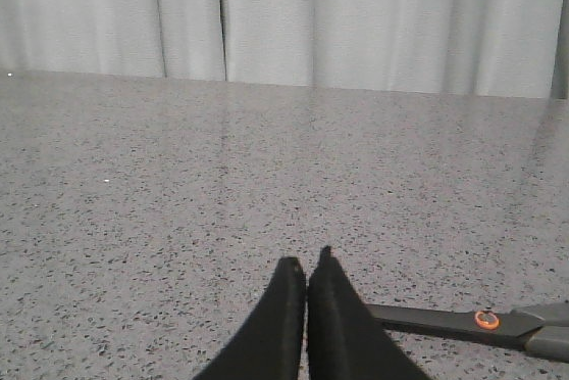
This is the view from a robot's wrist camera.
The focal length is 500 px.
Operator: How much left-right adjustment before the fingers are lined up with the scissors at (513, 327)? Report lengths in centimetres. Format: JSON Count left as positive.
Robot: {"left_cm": -9.3}
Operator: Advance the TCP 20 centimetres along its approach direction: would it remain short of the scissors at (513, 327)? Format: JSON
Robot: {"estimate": false}
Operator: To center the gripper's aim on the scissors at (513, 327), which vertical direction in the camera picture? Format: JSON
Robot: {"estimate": "down"}
